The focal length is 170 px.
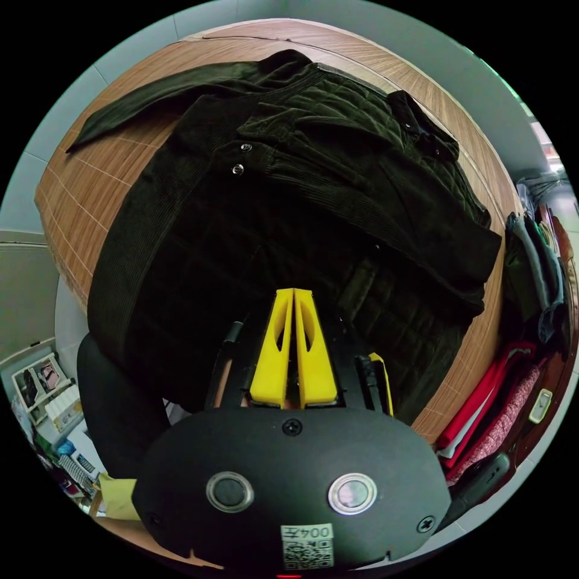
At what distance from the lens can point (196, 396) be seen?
0.179 metres

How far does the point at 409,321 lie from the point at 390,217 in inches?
5.92

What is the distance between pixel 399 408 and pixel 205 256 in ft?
1.272

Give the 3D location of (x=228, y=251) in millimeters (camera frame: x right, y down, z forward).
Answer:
(-66, -45, 169)

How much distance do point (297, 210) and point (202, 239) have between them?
0.354 ft

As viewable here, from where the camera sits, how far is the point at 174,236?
0.157 m

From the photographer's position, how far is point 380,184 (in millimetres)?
182

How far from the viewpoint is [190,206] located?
156 millimetres

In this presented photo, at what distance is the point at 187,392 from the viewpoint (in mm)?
177

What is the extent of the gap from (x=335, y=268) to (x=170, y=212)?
0.203 metres

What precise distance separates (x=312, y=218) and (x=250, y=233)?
2.77 inches

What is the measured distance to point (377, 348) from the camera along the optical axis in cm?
20.7

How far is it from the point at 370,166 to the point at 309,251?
15.5 cm

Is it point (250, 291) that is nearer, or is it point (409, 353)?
point (250, 291)

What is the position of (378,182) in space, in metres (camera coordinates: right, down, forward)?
(0.119, -0.151, 0.182)

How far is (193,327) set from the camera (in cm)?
17.1

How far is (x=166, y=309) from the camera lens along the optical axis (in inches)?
6.44

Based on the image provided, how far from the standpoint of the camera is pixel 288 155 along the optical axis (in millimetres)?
148

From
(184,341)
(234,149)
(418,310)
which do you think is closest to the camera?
(234,149)

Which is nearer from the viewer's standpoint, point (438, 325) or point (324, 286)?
point (324, 286)

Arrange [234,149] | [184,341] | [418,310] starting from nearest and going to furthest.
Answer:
[234,149] < [184,341] < [418,310]

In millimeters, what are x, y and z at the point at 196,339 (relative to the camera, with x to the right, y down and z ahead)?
(-108, 52, 173)
